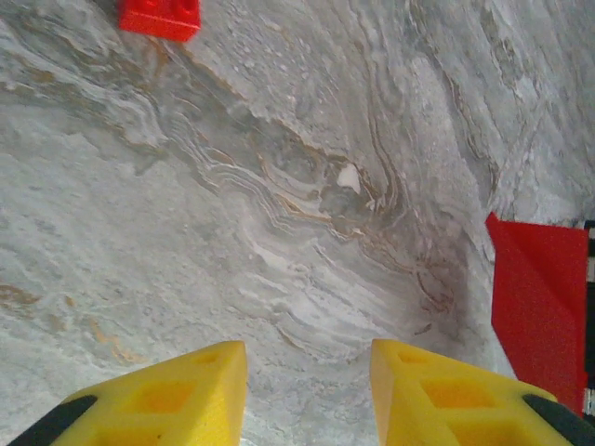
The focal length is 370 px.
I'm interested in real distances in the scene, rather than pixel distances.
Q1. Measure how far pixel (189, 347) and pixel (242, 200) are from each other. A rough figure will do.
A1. Estimated: 82 mm.

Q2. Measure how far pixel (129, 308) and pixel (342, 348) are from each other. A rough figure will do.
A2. Estimated: 143 mm.

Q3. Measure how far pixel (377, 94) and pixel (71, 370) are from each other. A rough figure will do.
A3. Estimated: 245 mm.

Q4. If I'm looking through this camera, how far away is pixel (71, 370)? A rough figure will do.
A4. Looks like 156 mm.

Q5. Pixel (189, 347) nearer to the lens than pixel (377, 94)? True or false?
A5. true

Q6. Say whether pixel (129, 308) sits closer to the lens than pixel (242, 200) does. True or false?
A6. true

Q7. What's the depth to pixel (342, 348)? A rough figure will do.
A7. Pixel (342, 348) sits about 251 mm away.

